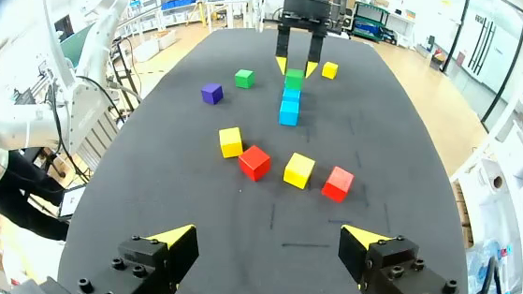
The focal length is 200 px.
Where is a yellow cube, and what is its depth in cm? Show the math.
Pixel: (299, 168)
Edge pixels: (291, 183), (305, 156)
Apparent size = sqrt((305 - 291)^2 + (183 - 156)^2) = 30 px
True size ≈ 3.9 cm
Depth = focal length * true size / apparent size = 200 * 3.9 / 30 = 26.0 cm
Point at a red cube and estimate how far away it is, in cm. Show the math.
Pixel: (337, 186)
Edge pixels: (327, 178), (348, 190)
Apparent size = sqrt((348 - 327)^2 + (190 - 178)^2) = 24 px
True size ≈ 3.0 cm
Depth = focal length * true size / apparent size = 200 * 3.0 / 24 = 25.0 cm
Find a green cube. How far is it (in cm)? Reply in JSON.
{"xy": [245, 77], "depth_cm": 38.2}
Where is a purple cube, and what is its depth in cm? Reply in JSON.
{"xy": [211, 93], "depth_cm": 34.4}
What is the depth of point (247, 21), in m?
2.52
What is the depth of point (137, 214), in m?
0.22
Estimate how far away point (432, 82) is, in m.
2.29
